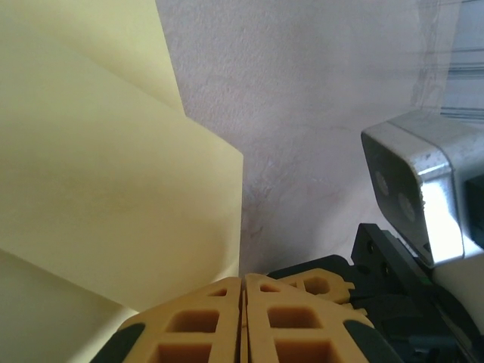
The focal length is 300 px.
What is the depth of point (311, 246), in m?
0.19
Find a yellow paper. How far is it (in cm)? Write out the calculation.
Pixel: (119, 192)
Edges: (46, 269), (145, 93)
Span in pixels = sqrt((145 - 46)^2 + (269 - 93)^2) = 202 px
True span: about 5.0 cm
Distance from the camera = focal length * true span / span in pixels = 300 * 5.0 / 202 = 7.4 cm
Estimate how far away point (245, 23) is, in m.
0.11
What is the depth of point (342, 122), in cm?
18.9
